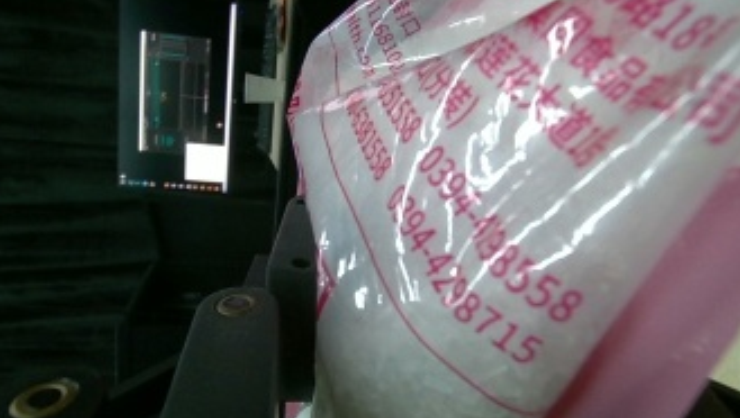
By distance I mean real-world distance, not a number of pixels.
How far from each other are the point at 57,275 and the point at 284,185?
1.556 meters

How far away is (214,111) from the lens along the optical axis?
1.831 metres

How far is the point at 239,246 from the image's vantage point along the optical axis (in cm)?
202.3

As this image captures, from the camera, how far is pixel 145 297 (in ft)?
6.064

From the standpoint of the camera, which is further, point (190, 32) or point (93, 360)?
point (93, 360)

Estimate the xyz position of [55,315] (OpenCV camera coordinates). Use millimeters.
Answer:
(-1443, 489, 2178)

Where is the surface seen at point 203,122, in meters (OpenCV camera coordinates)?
(-0.621, -0.322, 1.825)

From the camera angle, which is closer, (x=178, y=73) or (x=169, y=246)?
(x=178, y=73)

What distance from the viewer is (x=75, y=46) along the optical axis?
1988 mm

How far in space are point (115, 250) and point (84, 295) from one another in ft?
0.863

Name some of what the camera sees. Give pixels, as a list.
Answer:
- bag (561, 221)

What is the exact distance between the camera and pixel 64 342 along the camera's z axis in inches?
86.69

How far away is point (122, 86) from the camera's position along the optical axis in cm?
178.1

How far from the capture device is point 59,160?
2.068m

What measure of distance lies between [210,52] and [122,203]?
820 mm

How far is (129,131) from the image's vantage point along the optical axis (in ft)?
5.914

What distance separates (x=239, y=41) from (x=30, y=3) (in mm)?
900

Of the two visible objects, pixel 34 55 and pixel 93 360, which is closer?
pixel 34 55
